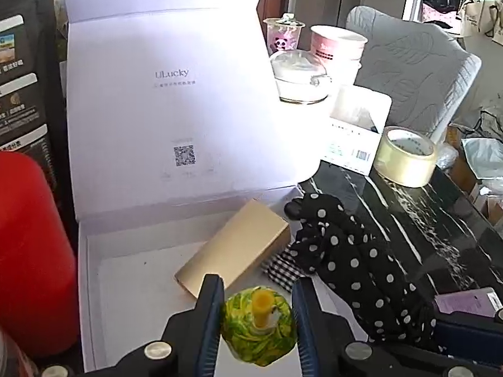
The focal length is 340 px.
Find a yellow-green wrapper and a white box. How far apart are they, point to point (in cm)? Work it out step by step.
Yellow-green wrapper: pixel (257, 347), depth ≈ 9.9 cm
White box: pixel (359, 110), depth ≈ 45.9 cm
Gap across the image ≈ 22.5 cm
Depth gap = 45.9 − 9.9 = 36.0 cm
Distance = √(gap across the image² + depth gap²) = √(22.5² + 36.0²) = 42.5 cm
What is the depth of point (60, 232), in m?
0.222
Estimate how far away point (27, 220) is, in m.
0.177
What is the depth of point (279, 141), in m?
0.354
